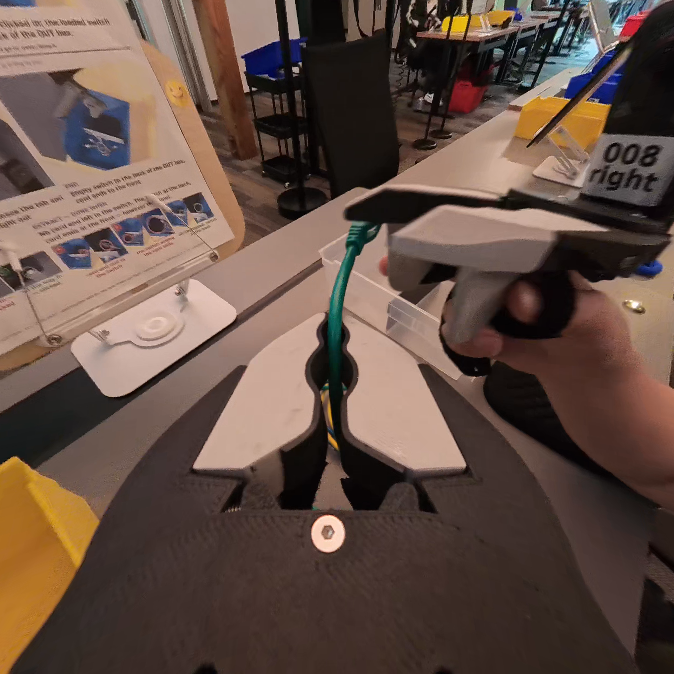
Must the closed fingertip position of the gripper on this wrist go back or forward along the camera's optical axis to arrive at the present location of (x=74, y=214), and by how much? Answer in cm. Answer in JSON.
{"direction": "forward", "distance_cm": 14.5}

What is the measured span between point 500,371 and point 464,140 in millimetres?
1163

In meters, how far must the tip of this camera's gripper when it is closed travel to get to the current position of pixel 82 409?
0.44

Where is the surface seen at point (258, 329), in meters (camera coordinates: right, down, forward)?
(-0.135, -0.014, 0.484)

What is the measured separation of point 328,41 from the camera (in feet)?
7.62

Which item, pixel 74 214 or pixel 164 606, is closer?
pixel 164 606

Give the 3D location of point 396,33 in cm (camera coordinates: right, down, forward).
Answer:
(90.5, -464.4, 432.7)

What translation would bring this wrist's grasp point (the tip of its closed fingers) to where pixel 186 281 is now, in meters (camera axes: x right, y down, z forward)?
(-0.251, -0.083, 0.329)

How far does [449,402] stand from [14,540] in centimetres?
44.5

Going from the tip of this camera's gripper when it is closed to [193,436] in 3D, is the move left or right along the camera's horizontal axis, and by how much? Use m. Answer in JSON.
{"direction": "left", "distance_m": 0.036}

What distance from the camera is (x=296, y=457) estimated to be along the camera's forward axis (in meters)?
0.07

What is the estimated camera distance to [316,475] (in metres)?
0.33

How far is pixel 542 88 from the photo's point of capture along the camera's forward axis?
1627 mm

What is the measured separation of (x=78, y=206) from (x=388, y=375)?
37.4 cm

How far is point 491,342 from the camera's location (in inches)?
6.44

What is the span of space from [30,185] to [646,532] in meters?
0.71

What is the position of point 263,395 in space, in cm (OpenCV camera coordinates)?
(-2.2, 1.7, 8.3)

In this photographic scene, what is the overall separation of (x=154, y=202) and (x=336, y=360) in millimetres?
344

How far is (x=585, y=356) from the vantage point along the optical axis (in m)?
0.18

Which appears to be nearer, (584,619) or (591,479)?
(584,619)

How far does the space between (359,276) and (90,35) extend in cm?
36.2

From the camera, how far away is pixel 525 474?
6.3 centimetres

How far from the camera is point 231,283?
55.8cm

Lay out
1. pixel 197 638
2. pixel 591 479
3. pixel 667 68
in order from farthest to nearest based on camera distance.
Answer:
pixel 591 479
pixel 667 68
pixel 197 638

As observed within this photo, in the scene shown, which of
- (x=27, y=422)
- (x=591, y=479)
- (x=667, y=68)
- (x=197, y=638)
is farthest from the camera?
(x=27, y=422)

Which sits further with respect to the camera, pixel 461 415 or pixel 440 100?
pixel 440 100

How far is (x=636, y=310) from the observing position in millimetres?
518
